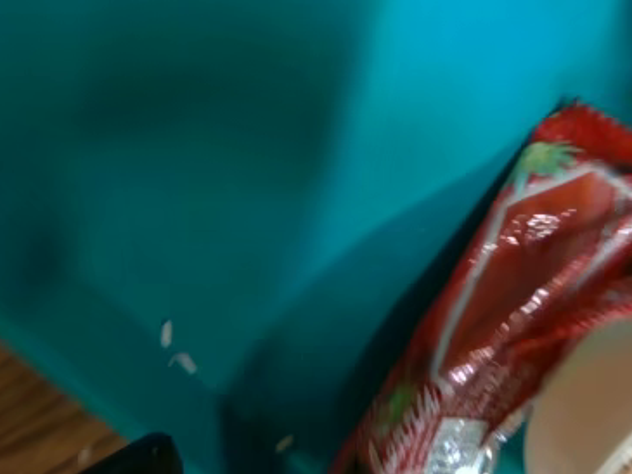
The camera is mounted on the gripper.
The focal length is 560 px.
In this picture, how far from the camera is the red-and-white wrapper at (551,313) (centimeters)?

About 11.0 centimeters.

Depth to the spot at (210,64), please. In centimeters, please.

I'd say 11.9 centimeters.

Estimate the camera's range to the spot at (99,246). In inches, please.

Somewhere near 5.3 inches.

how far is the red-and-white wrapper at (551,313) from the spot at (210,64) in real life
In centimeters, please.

Close to 8.6 centimeters.

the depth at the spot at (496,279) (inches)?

Depth: 4.6 inches.

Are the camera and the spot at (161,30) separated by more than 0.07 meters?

yes

